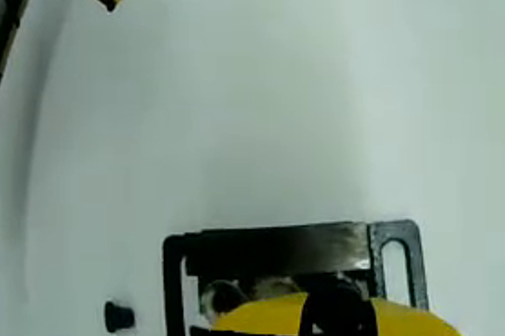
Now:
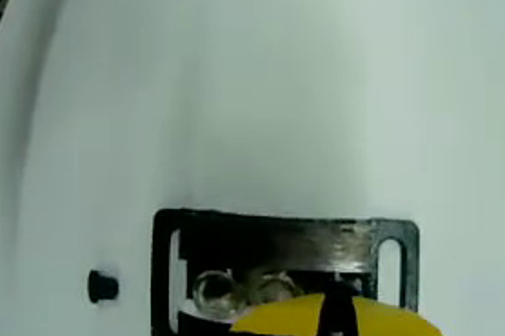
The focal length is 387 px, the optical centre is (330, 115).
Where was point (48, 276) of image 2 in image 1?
[62, 312]
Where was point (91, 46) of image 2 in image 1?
[89, 88]
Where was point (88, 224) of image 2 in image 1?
[98, 256]
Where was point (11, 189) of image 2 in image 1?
[22, 231]
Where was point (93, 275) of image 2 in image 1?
[109, 306]
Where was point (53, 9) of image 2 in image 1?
[49, 58]
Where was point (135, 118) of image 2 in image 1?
[135, 152]
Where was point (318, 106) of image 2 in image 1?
[308, 121]
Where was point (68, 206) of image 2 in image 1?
[77, 241]
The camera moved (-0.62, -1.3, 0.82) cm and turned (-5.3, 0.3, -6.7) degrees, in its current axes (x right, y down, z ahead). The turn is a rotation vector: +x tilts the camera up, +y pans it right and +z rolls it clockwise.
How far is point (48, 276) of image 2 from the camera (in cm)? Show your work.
In image 1: (62, 312)
Lens distortion: too large to triangulate
Depth by eye ≈ 17.2 cm
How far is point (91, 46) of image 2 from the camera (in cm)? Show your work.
In image 1: (89, 88)
Lens distortion: too large to triangulate
Depth by eye ≈ 21.5 cm
